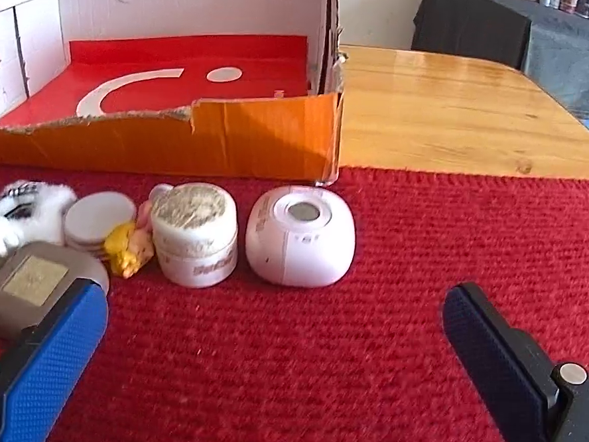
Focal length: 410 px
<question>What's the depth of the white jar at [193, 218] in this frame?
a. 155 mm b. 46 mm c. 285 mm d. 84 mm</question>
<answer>a</answer>
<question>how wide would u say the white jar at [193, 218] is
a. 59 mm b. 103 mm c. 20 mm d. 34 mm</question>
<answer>d</answer>
